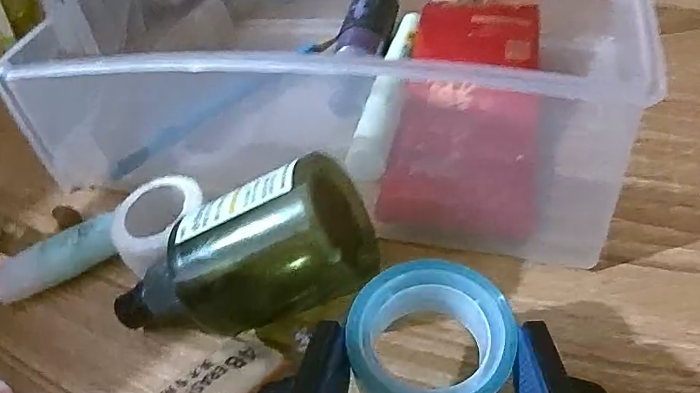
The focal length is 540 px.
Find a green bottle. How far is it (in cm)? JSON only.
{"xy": [288, 243], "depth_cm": 13.5}
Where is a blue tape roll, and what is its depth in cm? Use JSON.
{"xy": [418, 286], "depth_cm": 12.5}
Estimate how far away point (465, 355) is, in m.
0.155
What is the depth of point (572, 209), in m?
0.152
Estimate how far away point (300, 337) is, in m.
0.159
